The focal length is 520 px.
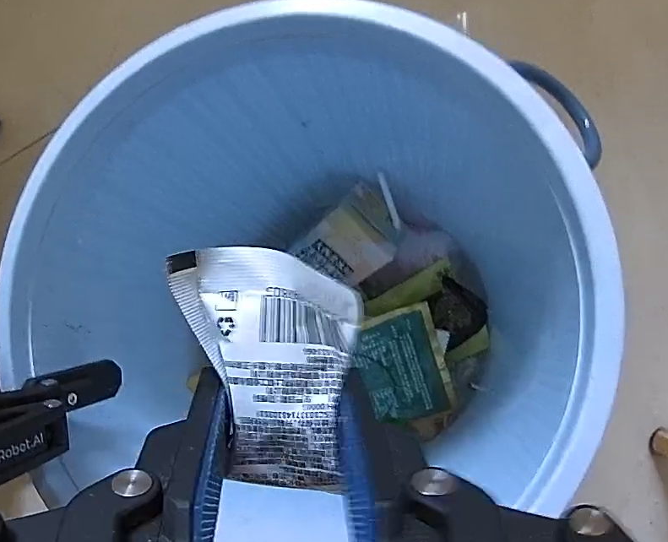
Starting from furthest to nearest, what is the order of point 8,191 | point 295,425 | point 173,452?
point 8,191 → point 295,425 → point 173,452

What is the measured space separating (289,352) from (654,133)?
17.62 inches

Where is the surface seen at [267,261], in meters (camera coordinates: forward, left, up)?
(0.125, 0.016, 0.002)

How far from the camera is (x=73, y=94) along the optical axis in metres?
0.53

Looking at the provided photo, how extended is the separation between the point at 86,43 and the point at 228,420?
1.933 feet

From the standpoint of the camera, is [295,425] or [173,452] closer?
[173,452]

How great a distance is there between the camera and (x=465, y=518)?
73mm

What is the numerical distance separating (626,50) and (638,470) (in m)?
0.39

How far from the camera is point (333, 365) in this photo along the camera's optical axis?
120 mm

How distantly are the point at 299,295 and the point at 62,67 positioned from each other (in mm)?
579

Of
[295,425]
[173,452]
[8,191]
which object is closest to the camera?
[173,452]

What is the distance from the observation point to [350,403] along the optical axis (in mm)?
112

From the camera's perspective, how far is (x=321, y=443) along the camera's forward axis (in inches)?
4.62

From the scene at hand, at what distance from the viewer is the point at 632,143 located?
41.1 cm

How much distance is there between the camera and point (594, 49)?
43.0cm

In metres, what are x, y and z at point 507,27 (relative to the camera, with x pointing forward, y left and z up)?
(0.449, -0.175, 0.233)

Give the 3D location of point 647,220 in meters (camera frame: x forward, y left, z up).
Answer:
(0.400, -0.279, 0.041)

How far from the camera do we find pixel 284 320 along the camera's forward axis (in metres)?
0.12

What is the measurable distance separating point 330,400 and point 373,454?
0.03 meters

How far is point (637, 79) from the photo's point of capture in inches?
16.45

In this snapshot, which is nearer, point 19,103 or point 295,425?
point 295,425

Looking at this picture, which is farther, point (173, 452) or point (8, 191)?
point (8, 191)
